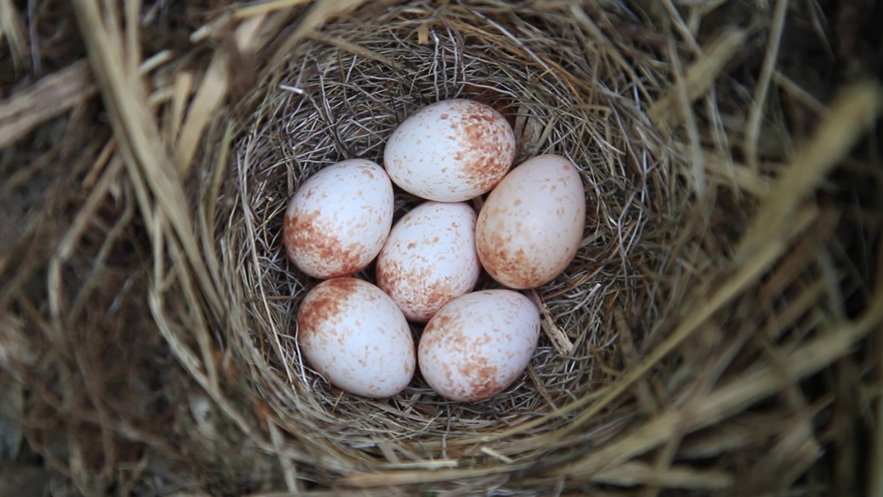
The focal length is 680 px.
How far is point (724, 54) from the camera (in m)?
0.072
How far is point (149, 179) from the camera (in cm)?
6.5
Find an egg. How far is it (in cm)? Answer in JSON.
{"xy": [532, 223], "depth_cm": 8.6}
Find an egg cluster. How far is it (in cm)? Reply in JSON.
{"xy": [432, 255], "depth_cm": 9.2}
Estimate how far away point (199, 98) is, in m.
0.070
